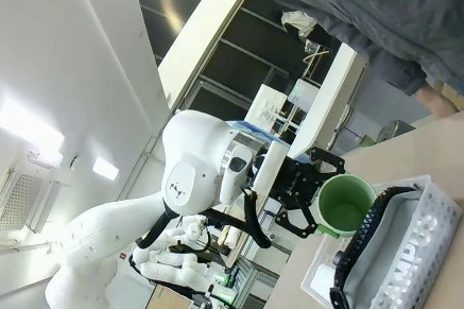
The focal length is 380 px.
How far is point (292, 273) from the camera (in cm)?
103.7
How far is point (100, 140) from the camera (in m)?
3.712
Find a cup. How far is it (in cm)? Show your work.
Position in the image: (343, 203)
Endpoints: (328, 232), (356, 176)
Span in pixels = sqrt((356 - 328)^2 + (232 - 176)^2) = 63 px
Real span ≈ 9.7 cm
Distance from the camera = focal length * real span / span in pixels = 380 * 9.7 / 63 = 58.5 cm
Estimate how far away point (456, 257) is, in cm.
41.1
